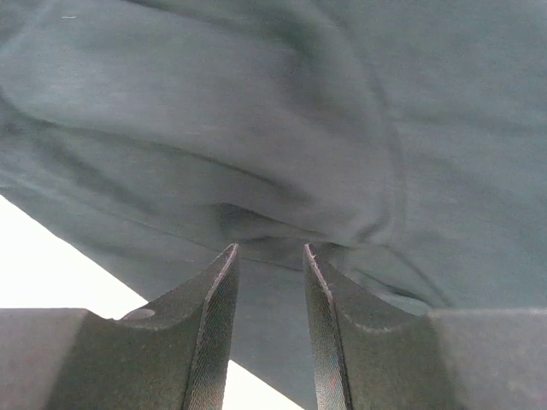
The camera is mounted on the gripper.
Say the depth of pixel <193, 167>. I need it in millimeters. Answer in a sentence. Judging by eye, pixel <193, 167> is 187 mm from the camera.
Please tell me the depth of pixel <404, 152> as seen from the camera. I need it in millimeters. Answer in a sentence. In this image, the depth of pixel <404, 152> is roughly 171 mm.
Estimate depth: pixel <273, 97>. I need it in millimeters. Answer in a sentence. Pixel <273, 97> appears at a camera distance of 166 mm.
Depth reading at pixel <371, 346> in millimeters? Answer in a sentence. Seen from the camera, pixel <371, 346> lies at a depth of 47 mm.
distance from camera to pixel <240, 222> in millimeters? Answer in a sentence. The image puts pixel <240, 222> at a depth of 193 mm.
